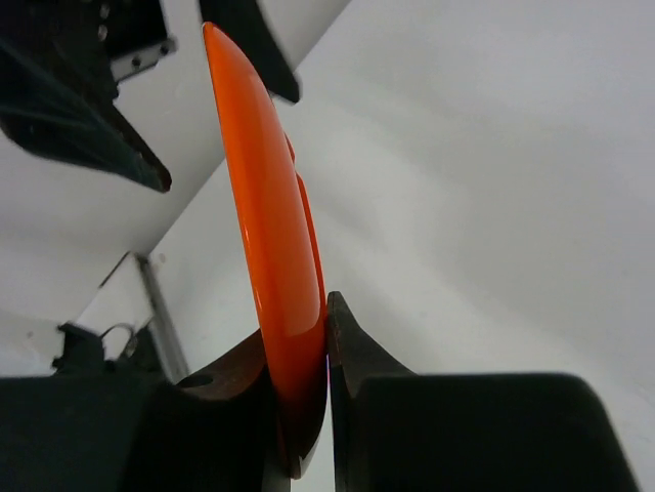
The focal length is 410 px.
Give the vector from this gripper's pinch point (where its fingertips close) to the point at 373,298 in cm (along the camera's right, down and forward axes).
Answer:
(4.7, 2.9, 24.4)

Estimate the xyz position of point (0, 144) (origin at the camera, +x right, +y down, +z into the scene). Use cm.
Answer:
(-46.4, -14.8, 56.4)

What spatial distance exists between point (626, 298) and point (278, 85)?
26.5 centimetres

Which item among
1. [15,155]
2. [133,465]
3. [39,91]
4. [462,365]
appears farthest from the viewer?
[15,155]

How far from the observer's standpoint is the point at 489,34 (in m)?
0.44

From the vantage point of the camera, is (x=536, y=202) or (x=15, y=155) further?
(x=15, y=155)

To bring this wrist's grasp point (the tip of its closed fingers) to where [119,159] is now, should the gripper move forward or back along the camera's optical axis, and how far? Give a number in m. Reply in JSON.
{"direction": "forward", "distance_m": 0.026}

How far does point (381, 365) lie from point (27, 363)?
47.6 centimetres

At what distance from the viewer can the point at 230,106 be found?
88 mm

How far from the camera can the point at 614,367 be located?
0.854ft

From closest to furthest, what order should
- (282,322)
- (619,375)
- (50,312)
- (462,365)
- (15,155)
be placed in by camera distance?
(282,322) < (619,375) < (462,365) < (15,155) < (50,312)

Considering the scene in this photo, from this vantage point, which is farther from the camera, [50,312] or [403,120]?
[50,312]

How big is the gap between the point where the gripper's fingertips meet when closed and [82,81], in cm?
12.8

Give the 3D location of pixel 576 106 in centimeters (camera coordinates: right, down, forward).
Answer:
(21.4, -12.4, 34.7)

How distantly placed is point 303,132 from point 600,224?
0.40m

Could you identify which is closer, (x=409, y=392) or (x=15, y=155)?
(x=409, y=392)

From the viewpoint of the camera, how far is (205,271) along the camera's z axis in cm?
58.7

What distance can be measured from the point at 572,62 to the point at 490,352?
0.28m

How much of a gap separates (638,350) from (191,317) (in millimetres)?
496

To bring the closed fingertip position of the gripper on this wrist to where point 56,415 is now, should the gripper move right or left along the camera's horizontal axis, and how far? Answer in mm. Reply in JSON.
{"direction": "left", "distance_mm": 17}

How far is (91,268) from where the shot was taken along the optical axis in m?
0.73

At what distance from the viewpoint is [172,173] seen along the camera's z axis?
707 mm

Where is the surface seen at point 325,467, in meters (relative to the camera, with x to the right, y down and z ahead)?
(-0.003, 0.191, 0.351)

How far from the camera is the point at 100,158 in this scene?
0.18 m

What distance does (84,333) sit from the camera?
0.48 m

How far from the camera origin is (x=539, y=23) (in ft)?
1.33

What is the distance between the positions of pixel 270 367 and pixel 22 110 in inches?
6.81
